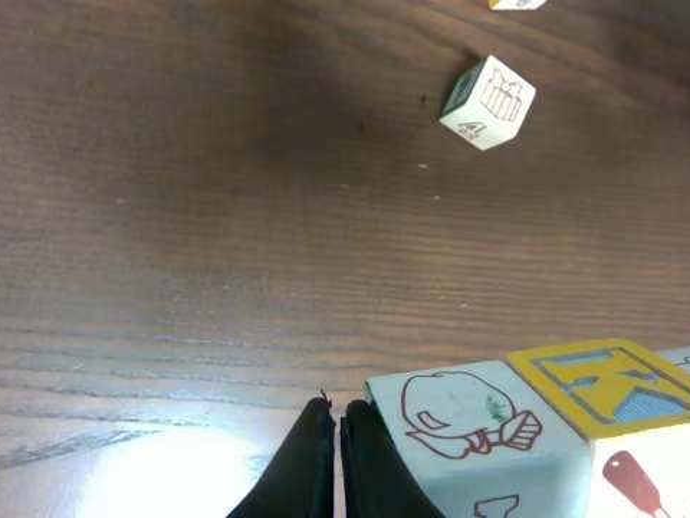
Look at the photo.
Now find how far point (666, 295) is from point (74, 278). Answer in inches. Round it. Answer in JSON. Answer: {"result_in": 13}
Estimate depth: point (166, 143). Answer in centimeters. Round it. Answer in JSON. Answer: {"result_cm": 20}
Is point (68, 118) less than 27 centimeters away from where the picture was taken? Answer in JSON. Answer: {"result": true}
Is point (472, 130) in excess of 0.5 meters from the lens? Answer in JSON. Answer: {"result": false}
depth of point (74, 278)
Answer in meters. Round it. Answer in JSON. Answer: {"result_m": 0.19}
